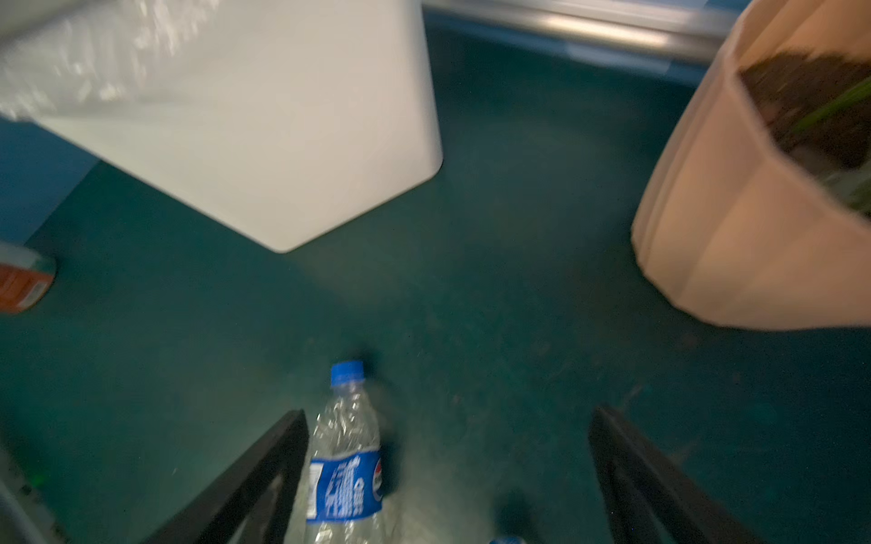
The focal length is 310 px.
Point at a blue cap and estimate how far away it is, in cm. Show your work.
Pixel: (346, 372)
Edge pixels: (331, 376), (363, 369)
Span in pixels = √((363 − 331)² + (376 − 369)²) = 33 px
True span ≈ 2.9 cm
Distance = focal length × true span / span in pixels = 310 × 2.9 / 33 = 27.2 cm
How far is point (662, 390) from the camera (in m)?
0.270
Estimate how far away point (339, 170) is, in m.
0.294
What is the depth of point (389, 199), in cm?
37.5
